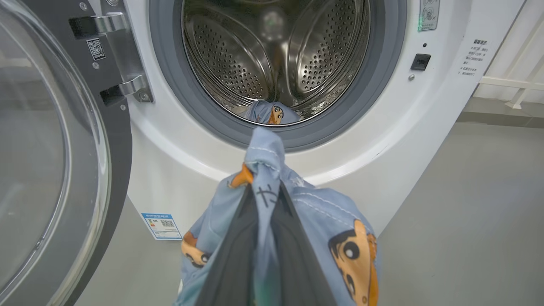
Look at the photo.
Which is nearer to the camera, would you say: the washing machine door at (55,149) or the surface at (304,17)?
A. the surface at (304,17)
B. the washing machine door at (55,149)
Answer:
B
